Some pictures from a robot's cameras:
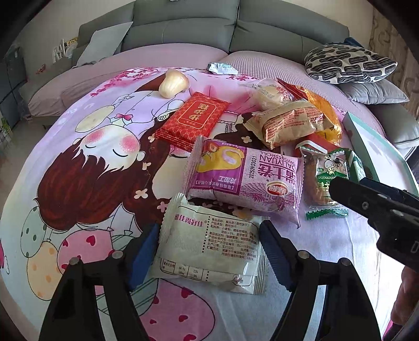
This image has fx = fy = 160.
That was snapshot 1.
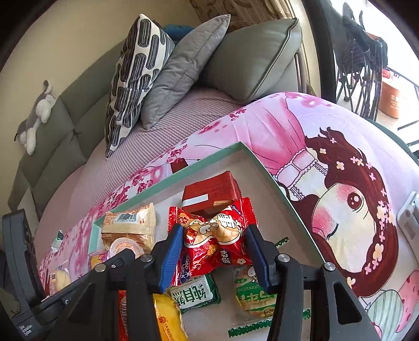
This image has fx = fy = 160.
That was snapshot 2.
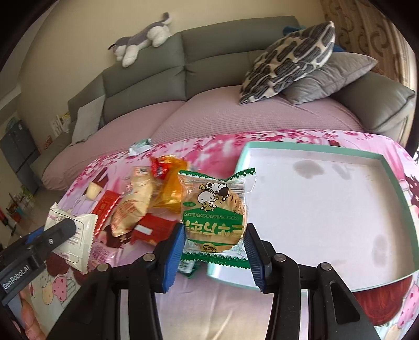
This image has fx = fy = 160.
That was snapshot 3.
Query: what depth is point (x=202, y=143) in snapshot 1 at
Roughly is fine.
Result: 14 cm
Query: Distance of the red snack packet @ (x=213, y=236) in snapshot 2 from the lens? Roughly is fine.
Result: 11 cm
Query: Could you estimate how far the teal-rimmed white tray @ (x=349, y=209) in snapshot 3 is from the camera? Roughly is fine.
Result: 17 cm
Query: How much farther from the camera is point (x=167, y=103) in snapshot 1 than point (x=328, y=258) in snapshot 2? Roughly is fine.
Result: 10 cm
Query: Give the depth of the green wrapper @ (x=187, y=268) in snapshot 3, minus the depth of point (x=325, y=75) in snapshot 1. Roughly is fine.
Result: -21 cm
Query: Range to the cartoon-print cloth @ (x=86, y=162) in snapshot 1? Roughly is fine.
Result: 15 cm
